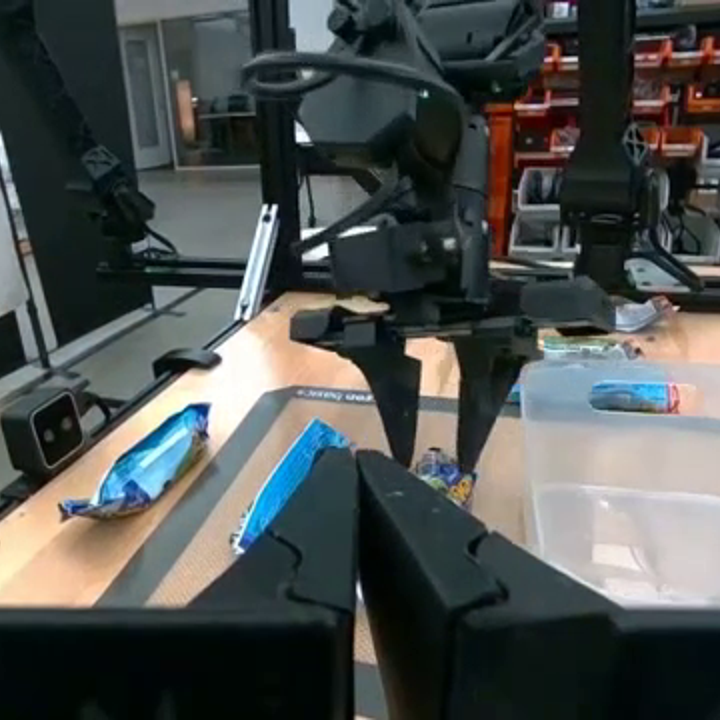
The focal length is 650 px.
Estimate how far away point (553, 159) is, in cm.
248.3
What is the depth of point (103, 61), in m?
3.164
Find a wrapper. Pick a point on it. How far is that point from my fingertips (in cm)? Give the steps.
Where the fingertips would meet: pixel (353, 478), depth ≈ 10.9 cm
Wrapper: pixel (149, 469), depth ≈ 40.4 cm
Forward = object depth - fingertip depth = 40.4 - 10.9 = 29.5 cm
Right of the fingertips ≈ -9.8 cm
Down from the fingertips ≈ 4.4 cm
Total distance = √(forward² + right² + down²) = √(29.5² + (-9.8)² + 4.4²) = 31.4 cm
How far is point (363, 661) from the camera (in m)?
0.282
